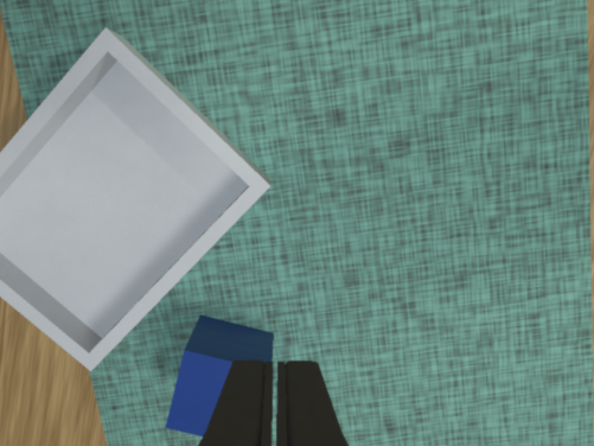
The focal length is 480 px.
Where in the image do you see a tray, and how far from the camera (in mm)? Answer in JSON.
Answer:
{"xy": [101, 202], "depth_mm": 210}

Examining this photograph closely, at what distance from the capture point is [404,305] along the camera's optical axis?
0.23 metres

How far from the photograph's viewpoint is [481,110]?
20.9cm

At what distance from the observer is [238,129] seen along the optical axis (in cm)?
20.8

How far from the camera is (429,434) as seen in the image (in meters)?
0.24

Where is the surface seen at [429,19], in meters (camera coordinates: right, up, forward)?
(0.055, 0.085, 0.200)

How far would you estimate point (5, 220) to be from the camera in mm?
211

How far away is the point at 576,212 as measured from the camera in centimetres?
21.9

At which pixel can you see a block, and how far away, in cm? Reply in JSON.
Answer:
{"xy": [211, 369], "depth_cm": 19.2}

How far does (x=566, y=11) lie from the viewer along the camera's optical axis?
0.659 feet

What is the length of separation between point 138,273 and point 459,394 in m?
0.17

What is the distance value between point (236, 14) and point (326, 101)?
52 mm

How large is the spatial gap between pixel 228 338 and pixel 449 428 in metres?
0.12

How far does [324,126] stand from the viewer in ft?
0.68

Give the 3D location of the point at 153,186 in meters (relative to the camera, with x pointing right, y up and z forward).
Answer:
(-0.064, 0.016, 0.209)
